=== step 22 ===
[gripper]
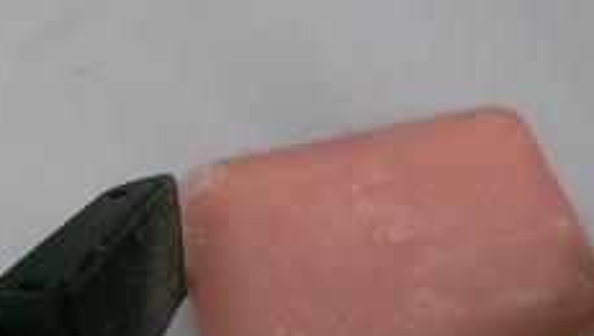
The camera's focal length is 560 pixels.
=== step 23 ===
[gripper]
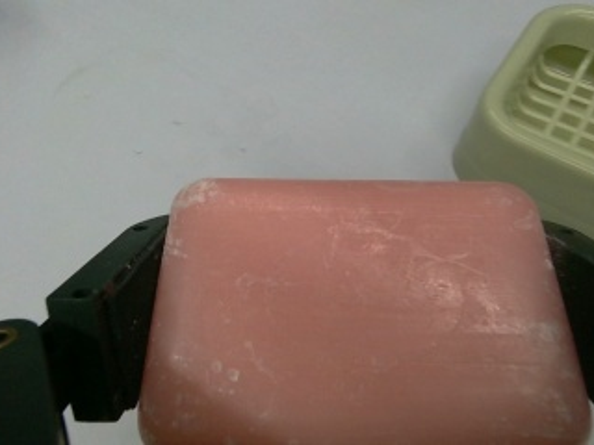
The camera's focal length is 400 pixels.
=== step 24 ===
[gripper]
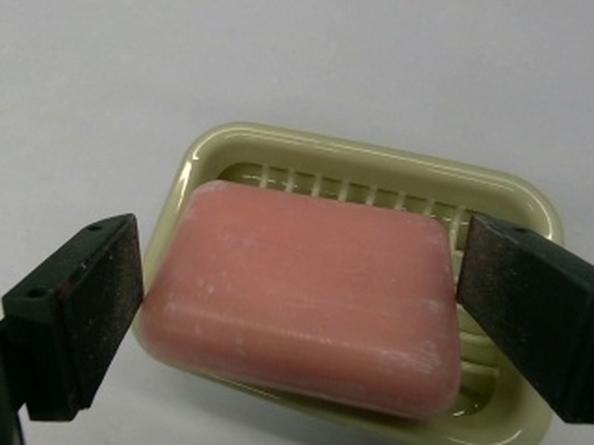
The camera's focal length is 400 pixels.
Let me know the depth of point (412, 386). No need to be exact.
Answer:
4 inches
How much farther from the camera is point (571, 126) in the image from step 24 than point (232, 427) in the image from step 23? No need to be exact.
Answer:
4 inches
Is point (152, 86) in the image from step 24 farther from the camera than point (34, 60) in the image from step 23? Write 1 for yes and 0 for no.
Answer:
0
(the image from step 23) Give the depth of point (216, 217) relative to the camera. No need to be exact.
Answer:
3 inches
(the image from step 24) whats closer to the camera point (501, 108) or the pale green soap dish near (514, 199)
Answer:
the pale green soap dish near (514, 199)
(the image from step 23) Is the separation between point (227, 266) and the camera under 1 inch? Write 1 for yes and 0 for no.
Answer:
0
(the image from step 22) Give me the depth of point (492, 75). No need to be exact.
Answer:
6 inches
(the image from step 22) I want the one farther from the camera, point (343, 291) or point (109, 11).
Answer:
point (109, 11)
